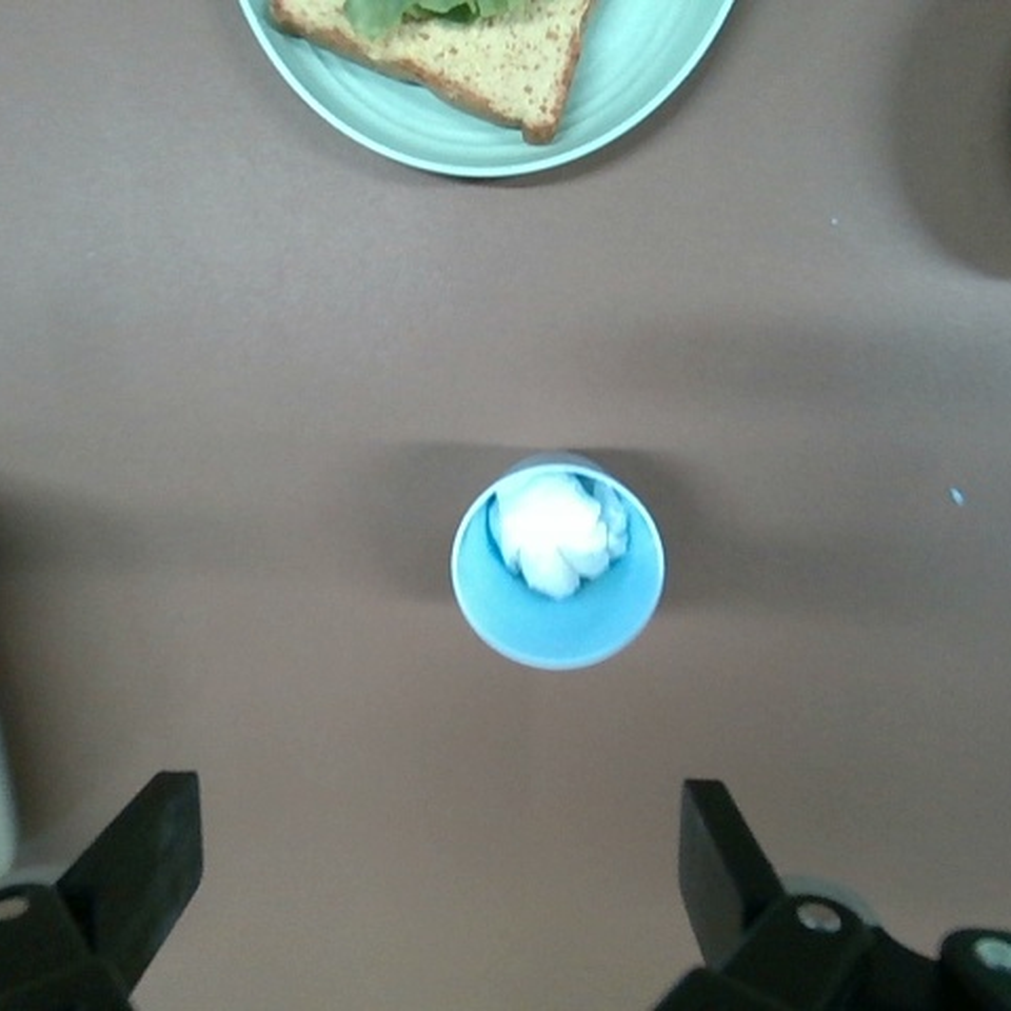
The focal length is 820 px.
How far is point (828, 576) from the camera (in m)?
0.375
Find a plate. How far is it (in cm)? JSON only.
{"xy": [643, 43], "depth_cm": 31.4}
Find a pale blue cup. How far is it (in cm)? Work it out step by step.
Location: (544, 632)
Endpoints: (484, 640), (632, 493)
Apparent size = sqrt((632 - 484)**2 + (640 - 493)**2) = 209 px
Actual size ~ 8.3 cm
Depth = focal length * actual size / apparent size = 820 * 8.3 / 209 = 32.6 cm
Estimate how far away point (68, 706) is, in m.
0.420
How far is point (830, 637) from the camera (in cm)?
38.2
